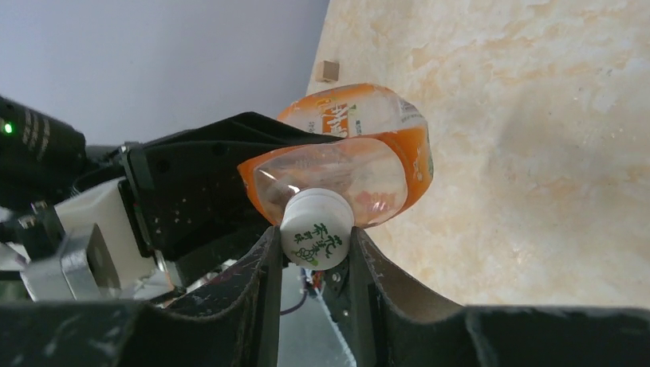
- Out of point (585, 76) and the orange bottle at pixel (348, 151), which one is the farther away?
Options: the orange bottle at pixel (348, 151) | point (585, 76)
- point (585, 76)
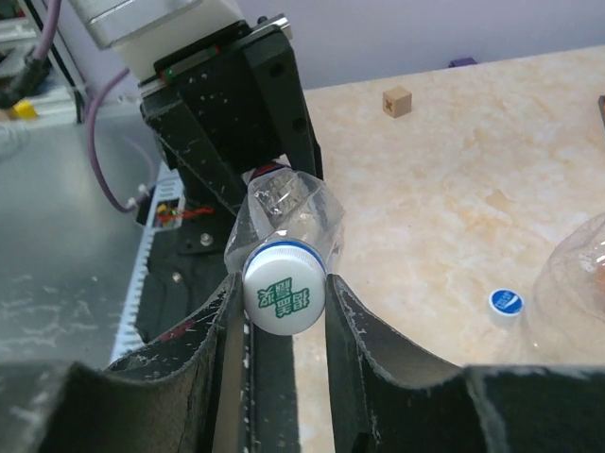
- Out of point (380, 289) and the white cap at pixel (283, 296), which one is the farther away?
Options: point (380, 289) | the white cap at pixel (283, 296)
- point (380, 289)
